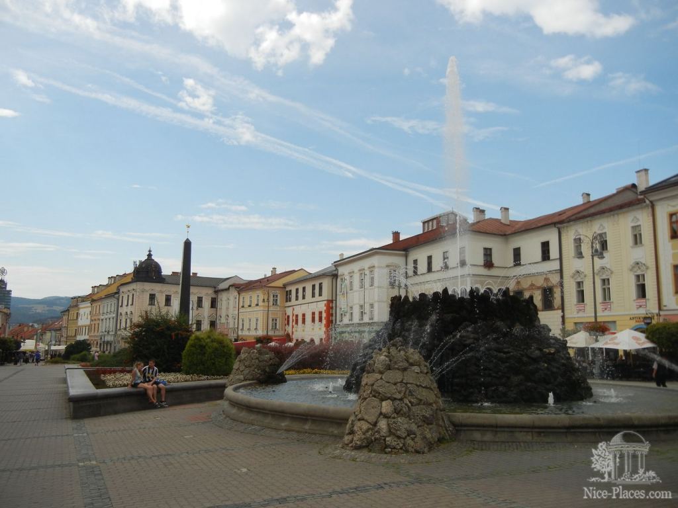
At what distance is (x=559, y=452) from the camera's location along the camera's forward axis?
25.7 ft

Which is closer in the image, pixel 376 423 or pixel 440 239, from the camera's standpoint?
pixel 376 423

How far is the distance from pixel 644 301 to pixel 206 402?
27.9 metres

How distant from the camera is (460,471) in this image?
678 cm

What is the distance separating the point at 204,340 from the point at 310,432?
38.3 feet

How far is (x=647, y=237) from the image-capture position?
33.2 m

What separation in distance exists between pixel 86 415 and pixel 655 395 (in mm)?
13632

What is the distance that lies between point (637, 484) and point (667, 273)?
1180 inches

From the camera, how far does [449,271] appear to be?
4781 centimetres

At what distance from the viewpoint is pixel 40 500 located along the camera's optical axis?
5.85m

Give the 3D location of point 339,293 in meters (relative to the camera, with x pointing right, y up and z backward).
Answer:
(0.04, -4.43, -62.81)

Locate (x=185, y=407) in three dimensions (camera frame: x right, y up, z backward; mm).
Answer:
(-3898, -3898, -14219)

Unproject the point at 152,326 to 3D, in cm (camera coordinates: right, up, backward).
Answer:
(-716, -279, -2148)

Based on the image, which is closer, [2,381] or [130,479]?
[130,479]

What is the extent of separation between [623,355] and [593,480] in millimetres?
27479

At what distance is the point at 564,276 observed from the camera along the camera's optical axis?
39.3m

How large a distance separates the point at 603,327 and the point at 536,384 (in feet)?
72.5

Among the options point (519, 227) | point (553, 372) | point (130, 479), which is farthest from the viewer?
point (519, 227)

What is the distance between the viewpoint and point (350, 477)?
6.55 metres

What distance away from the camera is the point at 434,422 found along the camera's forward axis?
7996 mm

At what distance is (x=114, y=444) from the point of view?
9.11m

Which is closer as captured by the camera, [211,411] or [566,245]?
[211,411]

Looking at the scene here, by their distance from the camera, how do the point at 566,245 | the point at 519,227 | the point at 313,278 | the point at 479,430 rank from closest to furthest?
the point at 479,430
the point at 566,245
the point at 519,227
the point at 313,278
